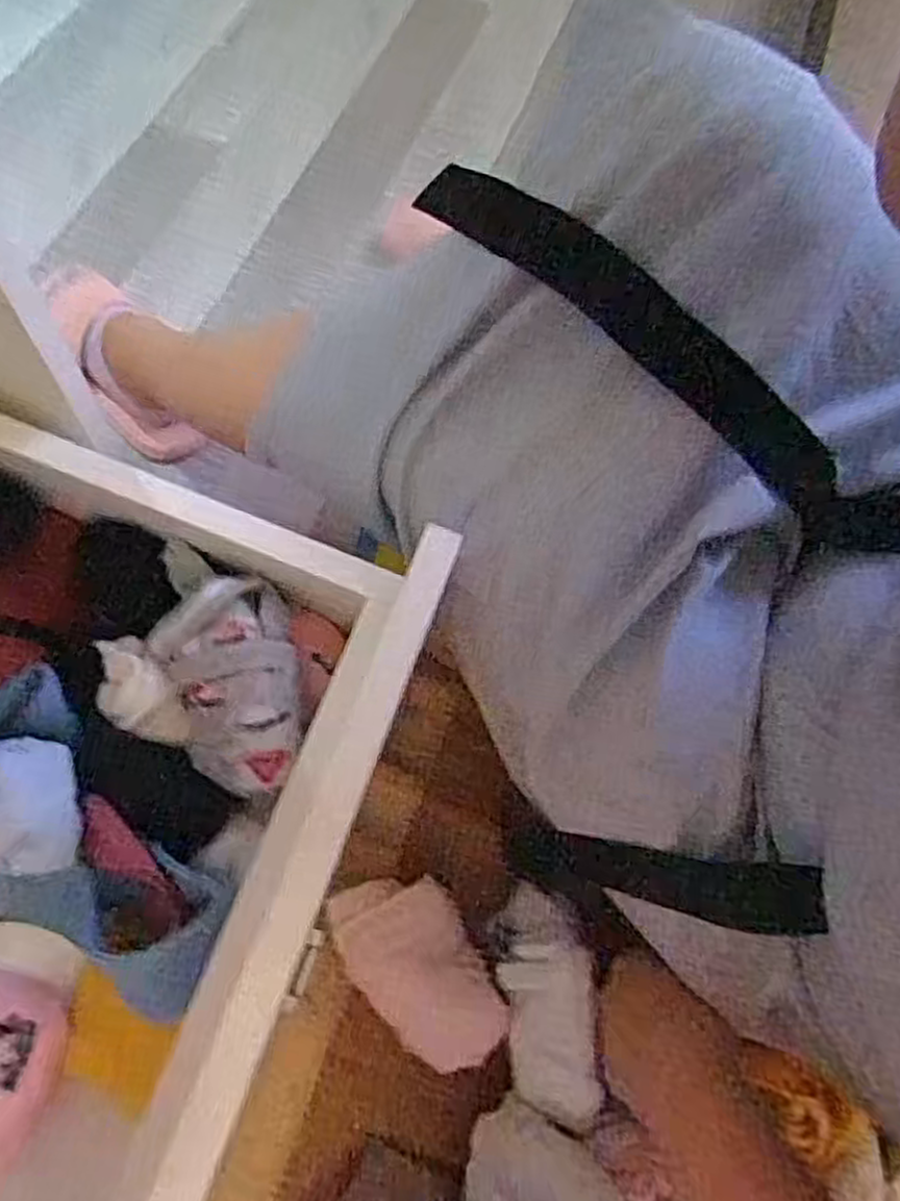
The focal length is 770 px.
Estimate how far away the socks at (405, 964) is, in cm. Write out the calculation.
Edge pixels: (368, 882), (467, 1071)
Actual size ≈ 12.2 cm
Size in pixels = √((467 - 368)² + (1071 - 882)²) = 213 px
Distance = focal length × actual size / size in pixels = 770 × 12.2 / 213 = 44.1 cm
